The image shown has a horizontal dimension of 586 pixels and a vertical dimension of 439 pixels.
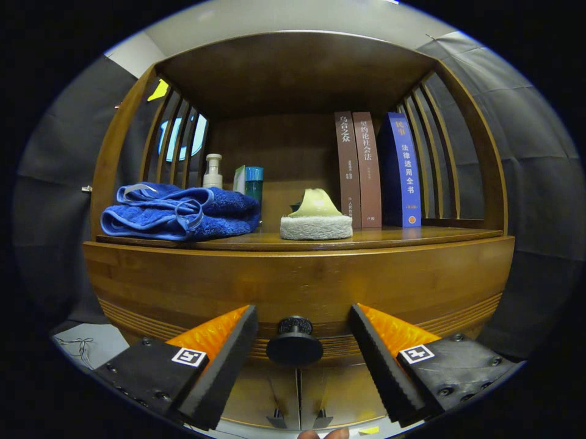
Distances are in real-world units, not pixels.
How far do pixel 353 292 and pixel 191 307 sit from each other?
0.143 metres

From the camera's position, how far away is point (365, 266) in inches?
5.83

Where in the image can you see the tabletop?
(372, 236)

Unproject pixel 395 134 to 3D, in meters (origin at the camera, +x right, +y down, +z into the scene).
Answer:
(0.197, -0.194, 0.320)

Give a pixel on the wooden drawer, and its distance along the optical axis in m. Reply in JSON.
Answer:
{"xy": [299, 286], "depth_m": 0.147}

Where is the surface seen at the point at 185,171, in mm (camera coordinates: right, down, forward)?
(-252, -131, 410)

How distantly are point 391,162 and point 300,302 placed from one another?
1.150 feet

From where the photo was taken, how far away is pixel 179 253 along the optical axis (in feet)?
0.486

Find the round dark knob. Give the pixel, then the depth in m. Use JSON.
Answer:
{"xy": [295, 344], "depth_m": 0.107}

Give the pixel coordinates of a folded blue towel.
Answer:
(179, 212)

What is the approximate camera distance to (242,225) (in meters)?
0.256

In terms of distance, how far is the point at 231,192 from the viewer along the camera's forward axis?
23.5 cm

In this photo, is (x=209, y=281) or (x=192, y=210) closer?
(x=209, y=281)

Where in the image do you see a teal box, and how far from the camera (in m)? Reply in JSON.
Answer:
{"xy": [254, 181], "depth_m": 0.394}

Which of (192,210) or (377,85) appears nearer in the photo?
(192,210)

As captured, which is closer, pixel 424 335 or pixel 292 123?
pixel 424 335

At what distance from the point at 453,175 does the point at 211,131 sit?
2.036 ft

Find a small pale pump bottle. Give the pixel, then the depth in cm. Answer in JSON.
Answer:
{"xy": [212, 171], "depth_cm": 40.2}

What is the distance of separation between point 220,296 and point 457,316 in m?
0.256

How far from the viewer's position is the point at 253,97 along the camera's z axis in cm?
40.9

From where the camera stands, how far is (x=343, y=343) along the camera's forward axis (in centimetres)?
14.0

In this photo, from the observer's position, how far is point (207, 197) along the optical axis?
197mm

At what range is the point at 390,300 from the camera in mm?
147
